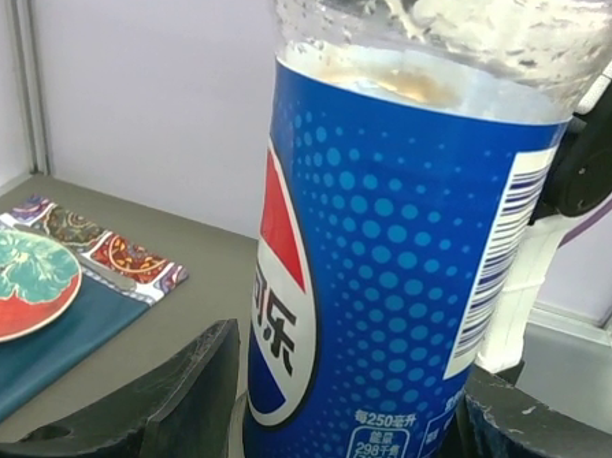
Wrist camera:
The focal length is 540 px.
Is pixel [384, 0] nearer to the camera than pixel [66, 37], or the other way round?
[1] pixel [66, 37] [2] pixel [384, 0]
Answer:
2
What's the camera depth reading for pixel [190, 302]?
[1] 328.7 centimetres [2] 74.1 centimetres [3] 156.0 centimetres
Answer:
2
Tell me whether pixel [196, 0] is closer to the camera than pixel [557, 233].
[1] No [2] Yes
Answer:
1
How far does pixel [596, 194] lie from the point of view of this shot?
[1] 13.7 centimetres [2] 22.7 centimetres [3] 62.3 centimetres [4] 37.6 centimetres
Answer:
4
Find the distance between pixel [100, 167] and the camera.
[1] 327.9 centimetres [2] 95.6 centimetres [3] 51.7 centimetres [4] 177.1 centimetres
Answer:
2
